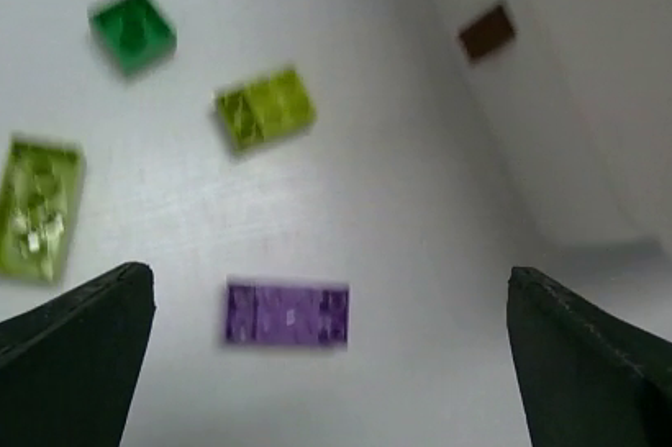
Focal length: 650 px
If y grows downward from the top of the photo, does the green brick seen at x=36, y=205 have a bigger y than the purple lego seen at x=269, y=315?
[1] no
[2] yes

1

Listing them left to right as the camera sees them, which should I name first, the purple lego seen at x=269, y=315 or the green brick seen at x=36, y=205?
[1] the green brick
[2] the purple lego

1

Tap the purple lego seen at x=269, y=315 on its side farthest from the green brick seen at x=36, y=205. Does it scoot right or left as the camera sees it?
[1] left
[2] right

1

